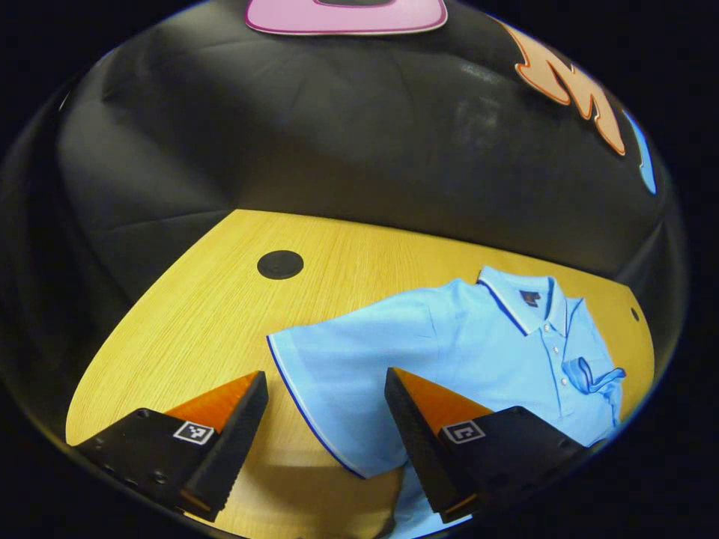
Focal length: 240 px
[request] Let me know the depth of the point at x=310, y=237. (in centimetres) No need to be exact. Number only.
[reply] 29
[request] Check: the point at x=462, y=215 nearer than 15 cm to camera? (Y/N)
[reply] N.
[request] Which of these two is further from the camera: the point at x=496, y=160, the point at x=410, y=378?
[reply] point at x=496, y=160
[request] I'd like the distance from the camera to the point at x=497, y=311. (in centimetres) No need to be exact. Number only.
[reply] 23
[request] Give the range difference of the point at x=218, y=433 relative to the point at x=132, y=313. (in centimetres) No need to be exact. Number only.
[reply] -8
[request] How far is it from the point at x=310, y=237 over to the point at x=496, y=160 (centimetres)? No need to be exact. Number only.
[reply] 28
